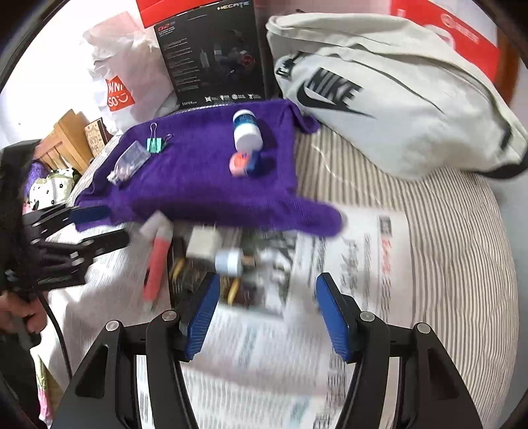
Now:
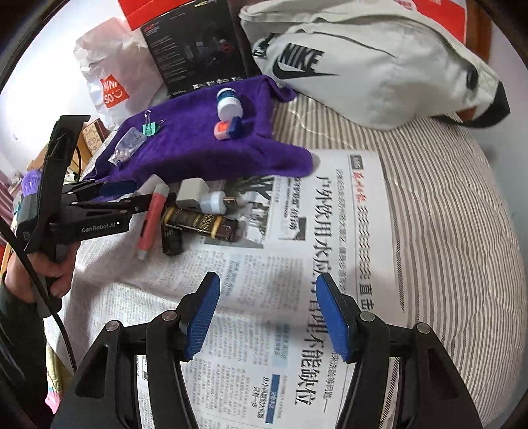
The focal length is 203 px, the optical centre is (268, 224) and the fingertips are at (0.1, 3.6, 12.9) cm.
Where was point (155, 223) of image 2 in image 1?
[160, 271]
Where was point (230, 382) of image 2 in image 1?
out of view
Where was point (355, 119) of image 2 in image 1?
[384, 167]
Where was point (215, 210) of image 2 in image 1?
[232, 273]
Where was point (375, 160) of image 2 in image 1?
[403, 225]
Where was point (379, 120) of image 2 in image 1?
[408, 171]
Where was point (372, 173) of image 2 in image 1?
[400, 241]
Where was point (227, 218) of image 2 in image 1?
[244, 281]
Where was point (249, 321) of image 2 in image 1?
[269, 395]
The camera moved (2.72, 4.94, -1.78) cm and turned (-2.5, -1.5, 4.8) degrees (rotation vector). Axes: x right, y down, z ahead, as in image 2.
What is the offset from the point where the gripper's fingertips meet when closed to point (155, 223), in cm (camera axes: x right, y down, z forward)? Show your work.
Match in image 1: (160, 271)
Lens distortion: too large to triangulate
Estimated depth ≈ 20.2 cm
Right of the camera ≈ -12.5 cm
Down from the camera ≈ -0.2 cm
Offset = (right, down, depth) − fingertips = (-12.5, -0.2, 20.2) − (0.1, 3.6, 12.9) = (-12.6, -3.8, 7.3) cm
Between the fingers? no
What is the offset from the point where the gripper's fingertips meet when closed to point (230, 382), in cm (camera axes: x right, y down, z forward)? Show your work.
Match in image 1: out of view, so can't triangulate
Estimated depth ≈ 12.1 cm
Right of the camera ≈ -3.0 cm
Down from the camera ≈ 12.3 cm
Offset = (right, down, depth) − fingertips = (-3.0, 12.3, 12.1) − (0.1, 3.6, 12.9) = (-3.1, 8.7, -0.8) cm
Between the fingers? no
